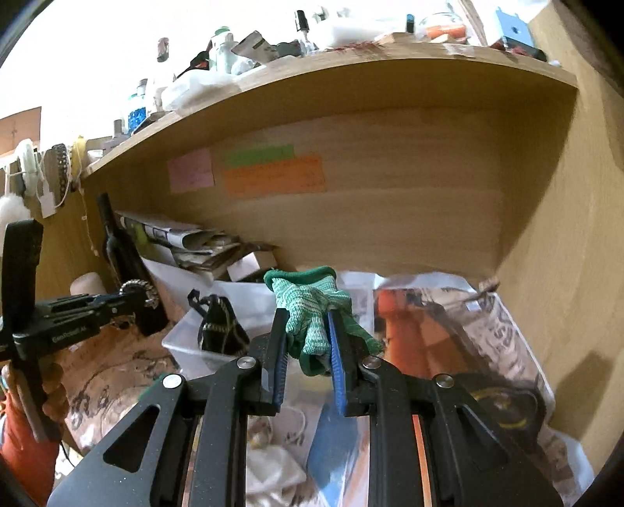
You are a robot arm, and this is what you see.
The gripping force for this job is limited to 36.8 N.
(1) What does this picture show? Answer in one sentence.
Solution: It shows a cluttered wooden shelf unit seen from behind a gripper that has a knitted glove between its tips.
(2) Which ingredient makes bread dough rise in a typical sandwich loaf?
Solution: Yeast
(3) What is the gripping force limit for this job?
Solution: The gripping force limit is 36.8 N.
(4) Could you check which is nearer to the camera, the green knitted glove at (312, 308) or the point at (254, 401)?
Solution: The point at (254, 401).
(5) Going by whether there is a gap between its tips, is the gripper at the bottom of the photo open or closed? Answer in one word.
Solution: Open
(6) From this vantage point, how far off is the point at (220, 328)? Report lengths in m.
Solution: Roughly 0.27 m.
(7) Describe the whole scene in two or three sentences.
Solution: A gripper with two black arms and blue tips reaches toward a curved wooden shelf unit, with a green knitted glove between its tips. Below the shelf are a plastic bin, a dark bottle, folded papers and printed sheets, and coloured paper notes are stuck to the back panel. Bottles and other small items crowd the top shelf, and someone with an orange sleeve holds another black gripper on the left.
